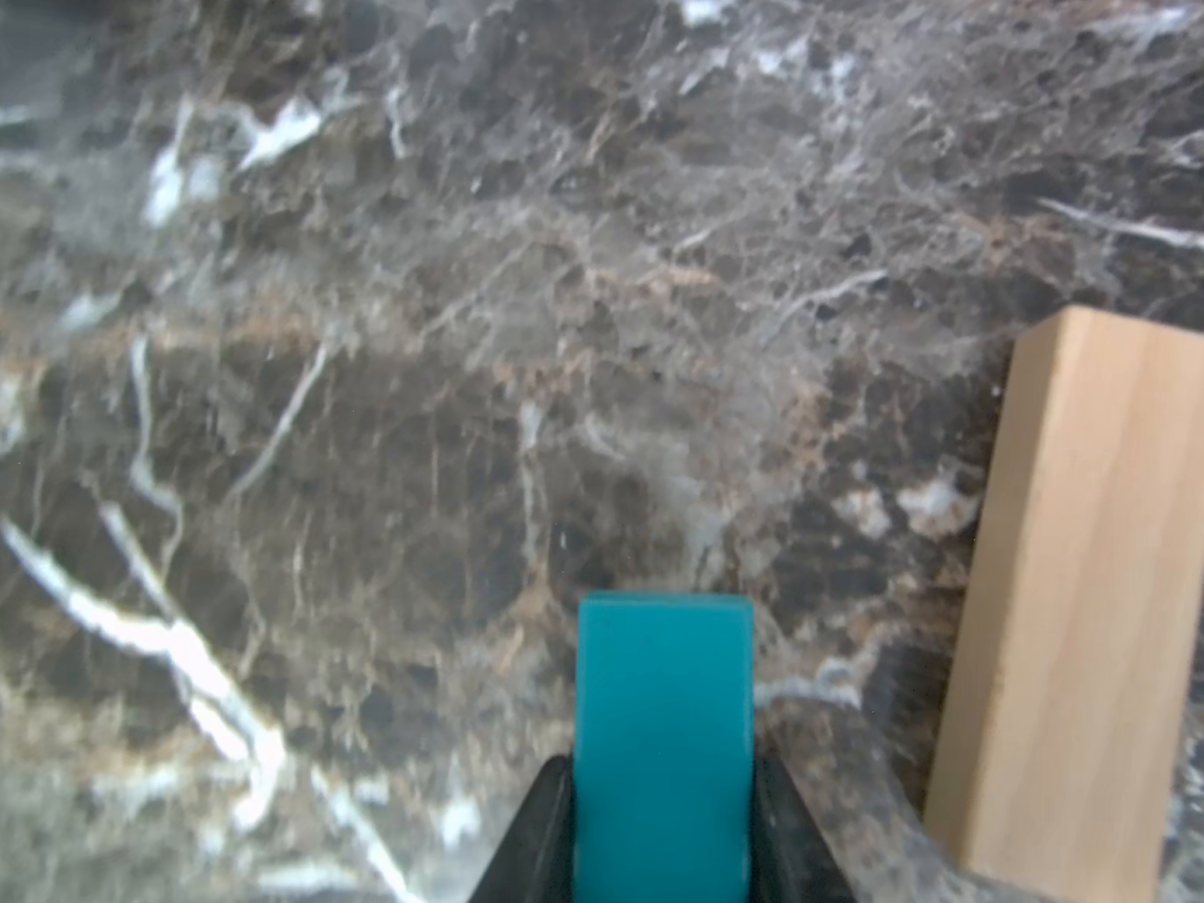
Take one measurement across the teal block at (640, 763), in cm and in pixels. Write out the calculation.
Actual span: about 2.8 cm
Edges: (573, 763), (752, 763)
Span in pixels = 752 - 573 = 179 px
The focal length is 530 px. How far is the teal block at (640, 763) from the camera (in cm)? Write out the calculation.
Distance from the camera = focal length * actual span / span in pixels = 530 * 2.8 / 179 = 8.3 cm
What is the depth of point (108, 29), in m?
0.122
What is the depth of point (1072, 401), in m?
0.089
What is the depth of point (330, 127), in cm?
11.7
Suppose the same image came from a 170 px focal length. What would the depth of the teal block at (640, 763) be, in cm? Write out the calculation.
Distance from the camera = focal length * actual span / span in pixels = 170 * 2.8 / 179 = 2.7 cm
